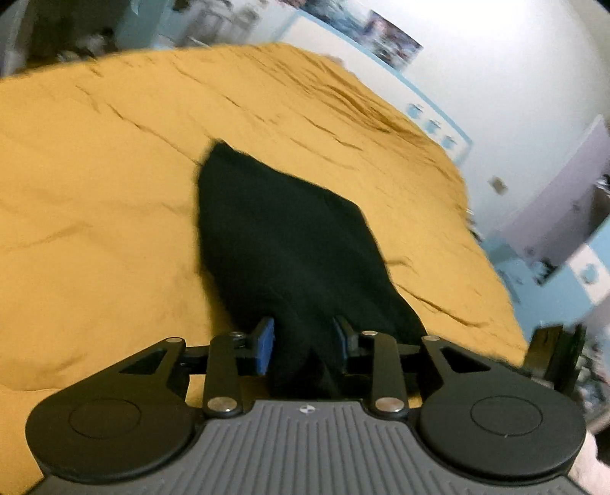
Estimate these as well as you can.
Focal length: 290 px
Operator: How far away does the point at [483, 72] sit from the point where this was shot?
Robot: 1535 millimeters
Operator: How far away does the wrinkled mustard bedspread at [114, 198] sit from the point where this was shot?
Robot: 240 millimeters
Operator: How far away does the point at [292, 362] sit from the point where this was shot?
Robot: 167 millimeters
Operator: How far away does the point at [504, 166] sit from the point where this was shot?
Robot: 1929 millimeters
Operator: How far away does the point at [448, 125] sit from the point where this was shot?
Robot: 1844 millimeters
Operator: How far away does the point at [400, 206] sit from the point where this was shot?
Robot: 856 millimeters
